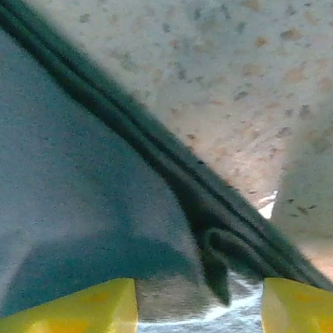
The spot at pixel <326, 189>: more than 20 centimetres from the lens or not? no
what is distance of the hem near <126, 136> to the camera 9.0 centimetres
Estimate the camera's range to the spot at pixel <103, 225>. 10.6 centimetres
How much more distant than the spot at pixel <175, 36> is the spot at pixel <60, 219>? 3.6 centimetres
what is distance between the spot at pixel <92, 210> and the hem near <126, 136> 2.6 centimetres
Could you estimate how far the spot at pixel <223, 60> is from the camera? 7.4 centimetres
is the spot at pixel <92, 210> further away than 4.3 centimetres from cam yes
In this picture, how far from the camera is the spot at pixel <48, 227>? 11.3 centimetres
